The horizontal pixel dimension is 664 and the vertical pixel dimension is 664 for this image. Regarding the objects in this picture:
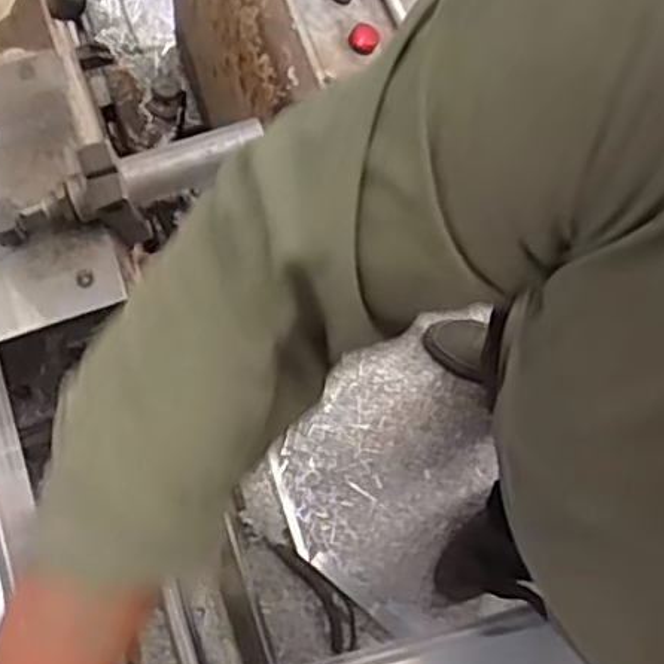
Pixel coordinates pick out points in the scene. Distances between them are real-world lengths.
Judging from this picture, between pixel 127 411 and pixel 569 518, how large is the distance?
0.211 m

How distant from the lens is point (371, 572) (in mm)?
1421

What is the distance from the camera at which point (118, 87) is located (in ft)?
3.864

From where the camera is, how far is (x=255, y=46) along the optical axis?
781 millimetres

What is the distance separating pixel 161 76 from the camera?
1.181m

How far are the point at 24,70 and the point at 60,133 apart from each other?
0.064m

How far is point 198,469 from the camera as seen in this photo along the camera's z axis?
1.200 ft

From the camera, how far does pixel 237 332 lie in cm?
35.2

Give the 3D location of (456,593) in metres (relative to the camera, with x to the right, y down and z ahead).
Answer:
(0.209, 0.440, 1.423)

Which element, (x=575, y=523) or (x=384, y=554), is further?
(x=384, y=554)

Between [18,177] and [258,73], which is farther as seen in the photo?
[258,73]

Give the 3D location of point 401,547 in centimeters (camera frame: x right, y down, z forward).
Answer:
(11.8, 36.7, 144.1)

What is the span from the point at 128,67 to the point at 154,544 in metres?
0.983

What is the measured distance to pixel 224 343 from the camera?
35.4 centimetres

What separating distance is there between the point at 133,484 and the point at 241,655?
650 mm

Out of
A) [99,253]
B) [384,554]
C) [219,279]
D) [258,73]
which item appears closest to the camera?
[219,279]

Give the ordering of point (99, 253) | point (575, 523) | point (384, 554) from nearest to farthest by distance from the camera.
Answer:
point (575, 523), point (99, 253), point (384, 554)

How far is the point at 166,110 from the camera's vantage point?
116.3 centimetres

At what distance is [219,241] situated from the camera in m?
0.339

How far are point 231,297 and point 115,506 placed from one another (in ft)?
0.340

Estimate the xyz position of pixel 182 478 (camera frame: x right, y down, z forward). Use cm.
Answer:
(-6.5, 6.4, 36.4)

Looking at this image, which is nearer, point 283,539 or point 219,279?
point 219,279

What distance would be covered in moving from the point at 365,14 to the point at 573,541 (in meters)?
0.606
